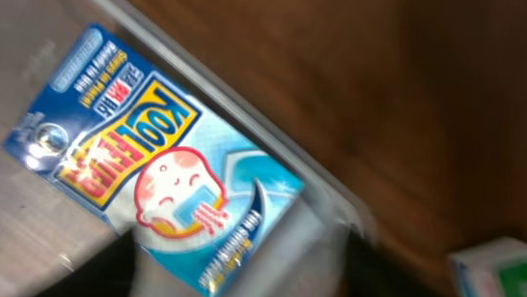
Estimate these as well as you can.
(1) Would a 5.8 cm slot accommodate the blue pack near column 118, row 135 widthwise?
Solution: no
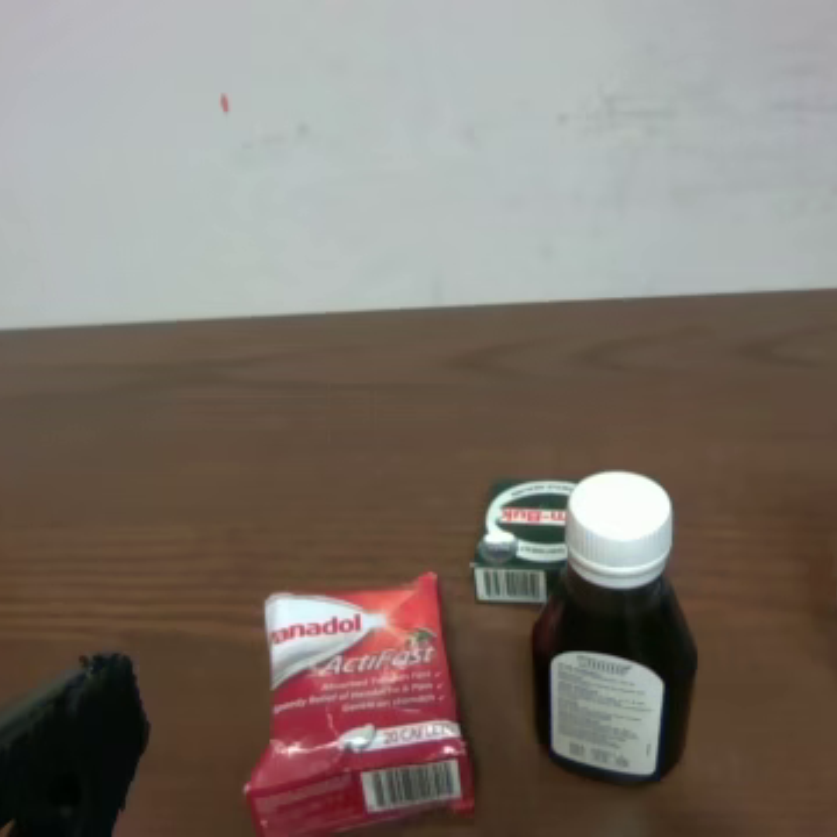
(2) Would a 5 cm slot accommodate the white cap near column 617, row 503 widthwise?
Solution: yes
